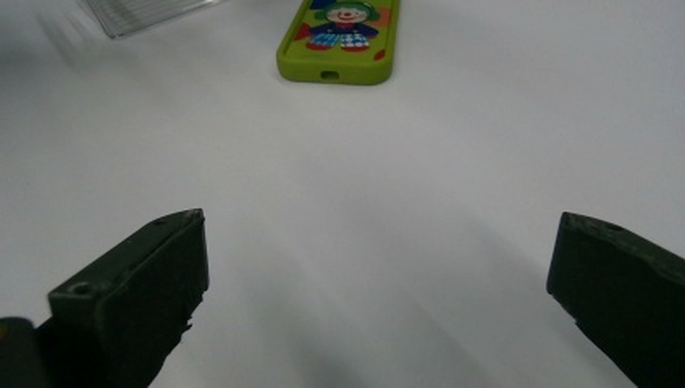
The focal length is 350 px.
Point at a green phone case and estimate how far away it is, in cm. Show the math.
Location: (341, 41)
Endpoints: (281, 42), (395, 42)
Size in the image = 395 − 281 = 114 px
Real size ≈ 7.5 cm
Distance = focal length × real size ÷ size in the image = 350 × 7.5 ÷ 114 = 23.0 cm
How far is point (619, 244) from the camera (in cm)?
7.2
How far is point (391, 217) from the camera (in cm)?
15.8
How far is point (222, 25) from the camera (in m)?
0.284
